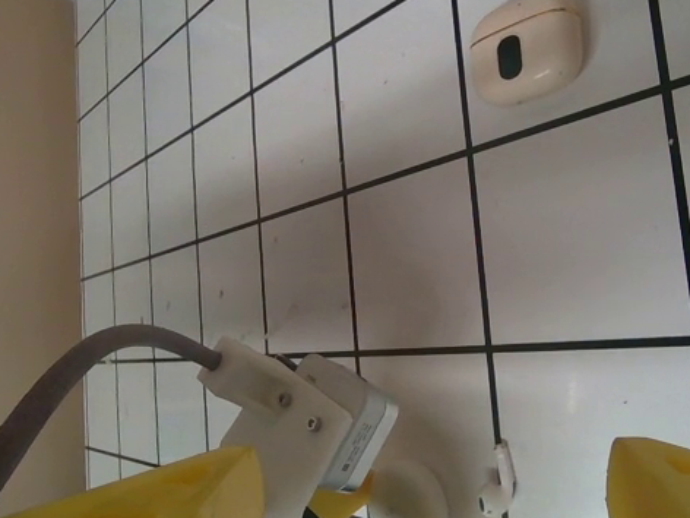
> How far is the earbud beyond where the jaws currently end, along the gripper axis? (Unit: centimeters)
~12.4 cm
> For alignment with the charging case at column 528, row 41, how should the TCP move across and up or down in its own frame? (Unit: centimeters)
right: 4.4 cm, then up: 4.6 cm
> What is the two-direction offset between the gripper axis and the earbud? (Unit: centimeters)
right: 3.4 cm, then down: 14.8 cm
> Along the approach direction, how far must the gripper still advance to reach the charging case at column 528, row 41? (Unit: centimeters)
~19.3 cm
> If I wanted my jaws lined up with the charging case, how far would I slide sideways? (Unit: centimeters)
right: 4.4 cm
